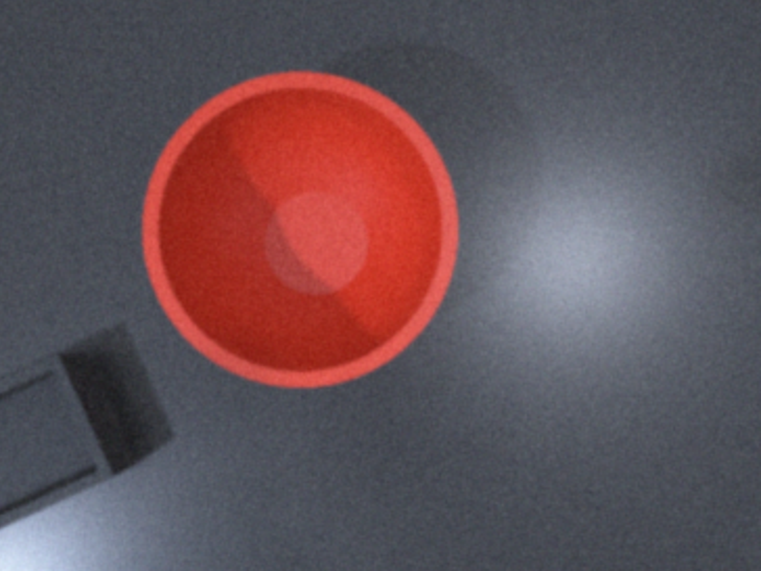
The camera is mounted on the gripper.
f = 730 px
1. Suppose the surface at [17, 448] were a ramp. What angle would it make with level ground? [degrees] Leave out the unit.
0
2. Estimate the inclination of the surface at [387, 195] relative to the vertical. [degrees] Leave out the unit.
46
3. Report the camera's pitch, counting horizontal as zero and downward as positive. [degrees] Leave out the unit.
87
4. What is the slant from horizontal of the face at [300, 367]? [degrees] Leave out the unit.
76
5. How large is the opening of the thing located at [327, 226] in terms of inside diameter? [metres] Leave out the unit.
0.089
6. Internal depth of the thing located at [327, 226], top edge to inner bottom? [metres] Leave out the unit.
0.042
